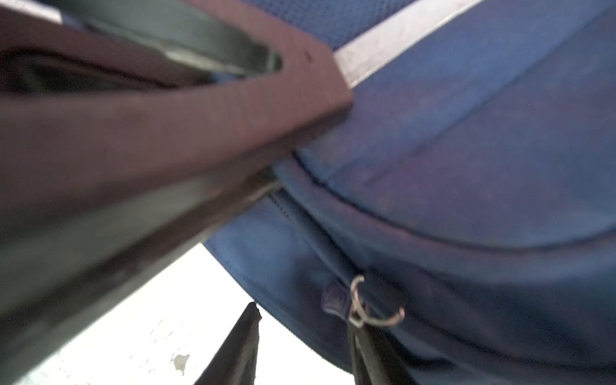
How much distance separates the camera from point (230,352)?
=> Around 6.9 cm.
Which one is farther, camera-wise: point (109,325) or point (255,342)?
=> Point (109,325).
Where along the depth axis is point (531,105), counting from the camera?
=> Around 5.1 cm.
I need the actual distance from point (230,352) to point (245,348), not the on-screen one.
=> Around 0.6 cm.
